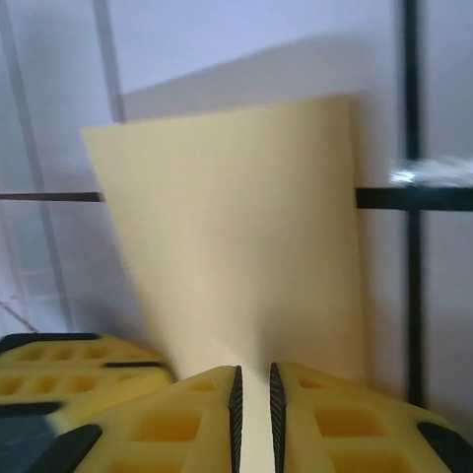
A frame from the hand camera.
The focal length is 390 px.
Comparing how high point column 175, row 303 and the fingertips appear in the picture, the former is higher.
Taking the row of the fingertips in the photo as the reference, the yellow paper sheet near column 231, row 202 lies above it.
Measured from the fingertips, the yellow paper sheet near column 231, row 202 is 4.4 centimetres away.
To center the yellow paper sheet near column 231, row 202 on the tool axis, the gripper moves 0.7 centimetres to the left and 3.8 centimetres up.
